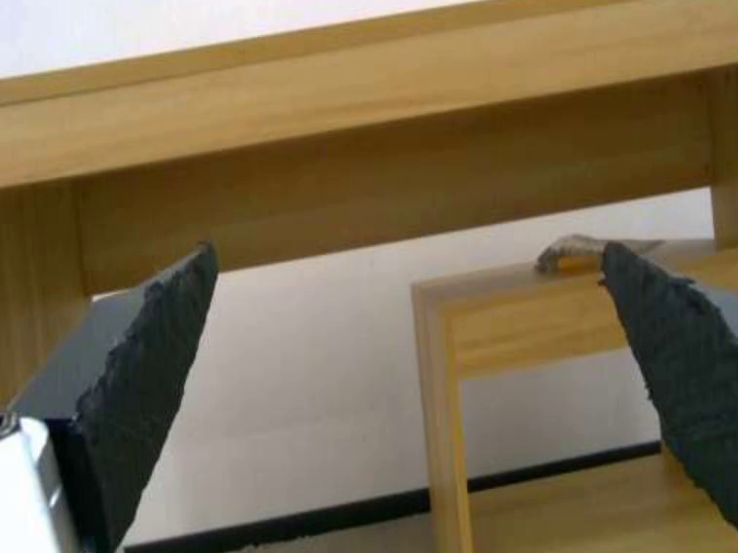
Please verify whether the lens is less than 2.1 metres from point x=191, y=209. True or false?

true

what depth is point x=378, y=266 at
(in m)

1.25 metres

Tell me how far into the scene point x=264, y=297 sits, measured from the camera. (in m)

1.23 metres

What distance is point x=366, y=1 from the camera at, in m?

1.22 metres

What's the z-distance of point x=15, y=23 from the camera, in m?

1.18 metres

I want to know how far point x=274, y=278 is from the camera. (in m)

1.23 metres

